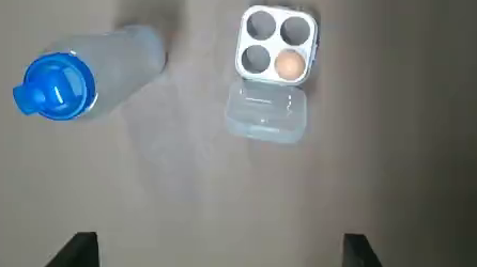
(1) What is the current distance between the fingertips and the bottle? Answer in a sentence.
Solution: The bottle sits 0.278 m from the gripper's fingertips.
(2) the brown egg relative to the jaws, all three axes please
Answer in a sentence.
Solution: To touch the brown egg, the robot must shift its gripper 0.061 m right, 0.054 m up and 0.415 m forward.
